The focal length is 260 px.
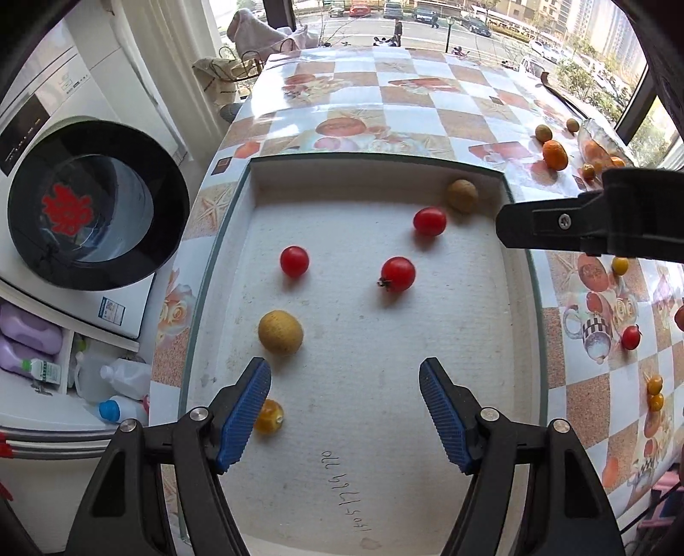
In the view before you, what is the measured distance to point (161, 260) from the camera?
21.96 inches

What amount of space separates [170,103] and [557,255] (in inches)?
45.44

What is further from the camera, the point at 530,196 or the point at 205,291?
the point at 530,196

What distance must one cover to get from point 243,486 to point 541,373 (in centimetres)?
19.7

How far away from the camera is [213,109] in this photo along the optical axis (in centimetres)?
72.5

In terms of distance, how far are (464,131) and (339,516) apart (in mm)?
368

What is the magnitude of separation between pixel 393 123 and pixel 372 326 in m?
0.22

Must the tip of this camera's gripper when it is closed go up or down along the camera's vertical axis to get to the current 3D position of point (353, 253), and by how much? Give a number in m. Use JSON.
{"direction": "up", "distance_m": 0.062}

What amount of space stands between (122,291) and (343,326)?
2.809ft

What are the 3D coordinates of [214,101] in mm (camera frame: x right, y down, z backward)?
(-457, -670, -662)

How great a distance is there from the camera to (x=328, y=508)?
12.2 centimetres

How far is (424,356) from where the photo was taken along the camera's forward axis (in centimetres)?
15.4

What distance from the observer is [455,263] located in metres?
0.18

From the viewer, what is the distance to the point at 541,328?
12.6cm

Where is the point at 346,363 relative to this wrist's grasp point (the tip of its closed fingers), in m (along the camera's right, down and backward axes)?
(0.001, 0.008, -0.025)

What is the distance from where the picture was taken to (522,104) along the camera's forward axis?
10.63 inches

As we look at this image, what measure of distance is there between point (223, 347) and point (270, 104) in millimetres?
309

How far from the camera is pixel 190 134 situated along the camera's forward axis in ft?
2.64

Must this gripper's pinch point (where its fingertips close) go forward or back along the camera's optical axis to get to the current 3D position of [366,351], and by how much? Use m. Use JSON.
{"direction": "forward", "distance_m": 0.027}

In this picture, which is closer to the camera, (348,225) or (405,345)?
(405,345)

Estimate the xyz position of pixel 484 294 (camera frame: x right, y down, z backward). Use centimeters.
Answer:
(9.9, 0.1, -16.7)

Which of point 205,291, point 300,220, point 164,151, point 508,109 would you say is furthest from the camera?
point 164,151

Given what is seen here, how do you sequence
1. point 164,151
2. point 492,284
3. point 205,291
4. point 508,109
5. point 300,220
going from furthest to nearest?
1. point 164,151
2. point 508,109
3. point 300,220
4. point 492,284
5. point 205,291

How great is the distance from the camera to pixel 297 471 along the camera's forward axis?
132mm

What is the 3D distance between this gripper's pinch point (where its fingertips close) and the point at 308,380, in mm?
36

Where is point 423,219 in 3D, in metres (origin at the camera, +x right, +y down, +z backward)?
(0.055, -0.051, -0.172)

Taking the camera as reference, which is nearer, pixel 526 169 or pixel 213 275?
pixel 213 275
